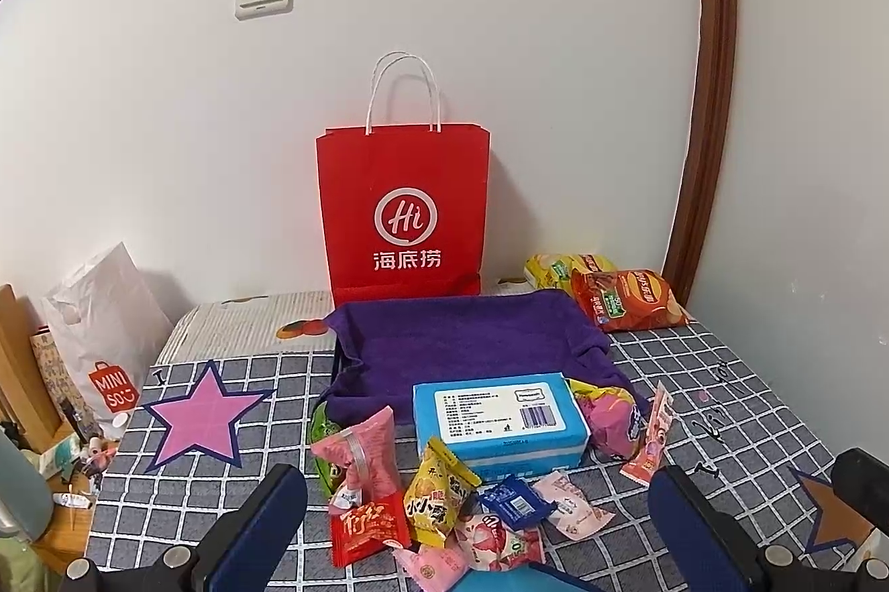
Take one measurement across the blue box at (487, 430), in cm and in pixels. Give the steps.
Physical span ≈ 15.7 cm
Edges: (417, 436), (585, 422)
Span in pixels = √((585 - 417)² + (436 - 422)²) = 169 px
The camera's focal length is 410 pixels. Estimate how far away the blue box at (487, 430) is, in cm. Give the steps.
Distance = focal length × physical span / span in pixels = 410 × 15.7 / 169 = 38.1 cm
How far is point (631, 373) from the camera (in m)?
0.531
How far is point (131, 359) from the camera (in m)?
0.485
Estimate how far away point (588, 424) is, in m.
0.381
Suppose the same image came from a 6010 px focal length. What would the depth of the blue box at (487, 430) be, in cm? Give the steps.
Distance = focal length × physical span / span in pixels = 6010 × 15.7 / 169 = 558.3 cm
